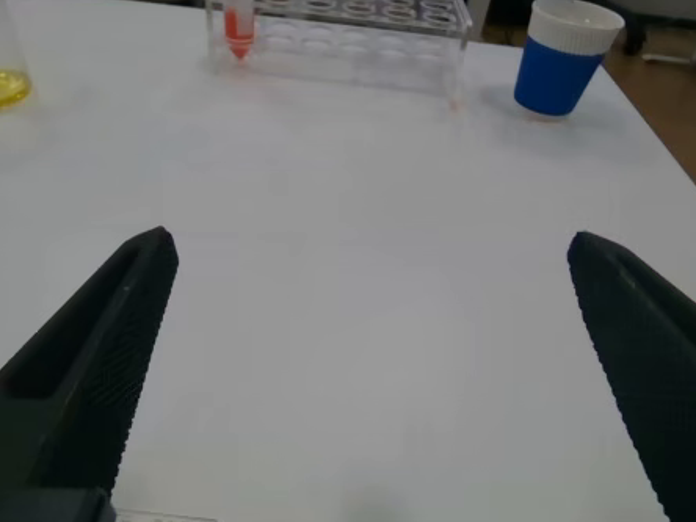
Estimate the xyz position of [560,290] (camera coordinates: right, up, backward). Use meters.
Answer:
(0.136, -0.019, -0.330)

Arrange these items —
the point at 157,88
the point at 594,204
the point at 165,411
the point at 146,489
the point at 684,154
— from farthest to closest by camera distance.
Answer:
the point at 684,154, the point at 157,88, the point at 594,204, the point at 165,411, the point at 146,489

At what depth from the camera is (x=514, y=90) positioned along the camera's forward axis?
51.2cm

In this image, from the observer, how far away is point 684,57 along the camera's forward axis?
2.903 meters

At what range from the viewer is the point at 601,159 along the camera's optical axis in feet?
1.507

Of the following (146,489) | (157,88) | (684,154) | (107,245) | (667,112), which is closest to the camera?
(146,489)

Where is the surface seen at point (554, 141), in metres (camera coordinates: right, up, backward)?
(0.189, 0.109, -0.473)

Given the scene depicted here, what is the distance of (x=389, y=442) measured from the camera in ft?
0.794

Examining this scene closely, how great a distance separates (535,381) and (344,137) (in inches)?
10.27

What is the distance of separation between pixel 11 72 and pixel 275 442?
1.250ft

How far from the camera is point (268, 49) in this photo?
0.514 meters

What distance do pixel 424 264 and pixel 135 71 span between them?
35.2 centimetres

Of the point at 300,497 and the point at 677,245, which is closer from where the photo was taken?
the point at 300,497

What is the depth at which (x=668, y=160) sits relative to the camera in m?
0.467

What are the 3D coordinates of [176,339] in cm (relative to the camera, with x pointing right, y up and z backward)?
(-9.3, -4.2, -27.1)

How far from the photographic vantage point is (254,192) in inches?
14.62

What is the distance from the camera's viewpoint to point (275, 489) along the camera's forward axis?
220 millimetres

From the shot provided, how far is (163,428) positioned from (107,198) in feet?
0.612

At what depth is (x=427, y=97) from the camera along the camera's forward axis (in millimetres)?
510

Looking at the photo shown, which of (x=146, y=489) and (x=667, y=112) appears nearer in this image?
(x=146, y=489)

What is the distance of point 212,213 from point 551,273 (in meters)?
0.232

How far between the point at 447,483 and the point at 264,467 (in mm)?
83

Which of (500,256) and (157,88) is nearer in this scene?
(500,256)
